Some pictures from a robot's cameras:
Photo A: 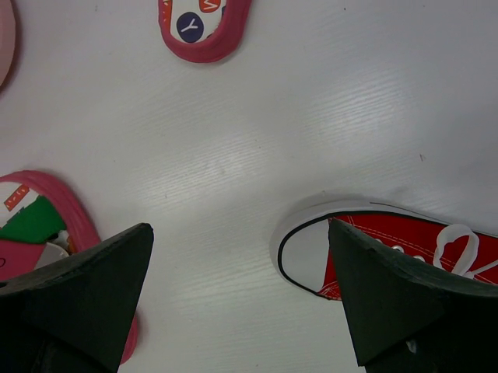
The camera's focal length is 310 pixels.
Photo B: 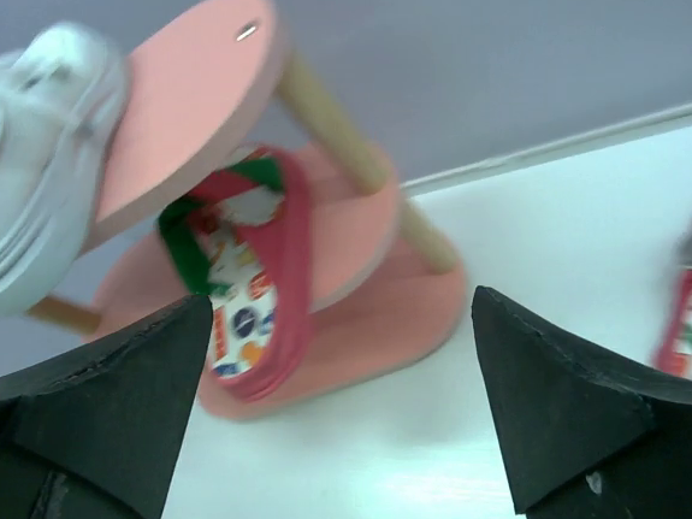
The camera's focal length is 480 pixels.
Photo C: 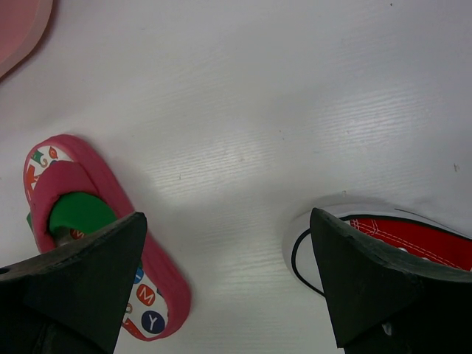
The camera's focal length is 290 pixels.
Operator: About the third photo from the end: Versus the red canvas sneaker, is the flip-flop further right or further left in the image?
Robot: Left
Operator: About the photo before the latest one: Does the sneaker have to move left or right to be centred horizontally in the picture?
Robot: Right
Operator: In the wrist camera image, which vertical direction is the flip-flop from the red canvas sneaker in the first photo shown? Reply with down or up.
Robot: Up
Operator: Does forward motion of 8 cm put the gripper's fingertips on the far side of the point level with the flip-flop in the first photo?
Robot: No
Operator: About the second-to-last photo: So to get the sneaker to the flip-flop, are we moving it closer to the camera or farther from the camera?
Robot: Farther
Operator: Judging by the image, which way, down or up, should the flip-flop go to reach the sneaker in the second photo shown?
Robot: Up
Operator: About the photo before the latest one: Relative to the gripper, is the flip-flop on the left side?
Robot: Yes
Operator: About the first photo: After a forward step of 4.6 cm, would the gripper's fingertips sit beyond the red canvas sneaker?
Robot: Yes
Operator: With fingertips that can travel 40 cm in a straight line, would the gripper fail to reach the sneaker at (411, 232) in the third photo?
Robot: No
